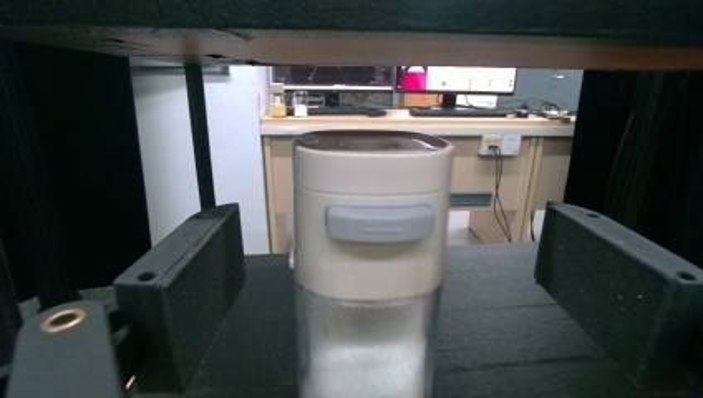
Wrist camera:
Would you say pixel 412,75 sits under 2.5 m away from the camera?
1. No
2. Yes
2. Yes
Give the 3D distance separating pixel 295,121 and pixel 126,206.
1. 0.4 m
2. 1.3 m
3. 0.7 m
3. 0.7 m
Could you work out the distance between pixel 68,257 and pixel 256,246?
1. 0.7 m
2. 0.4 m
1. 0.7 m
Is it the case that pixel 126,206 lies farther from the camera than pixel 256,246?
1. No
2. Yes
1. No
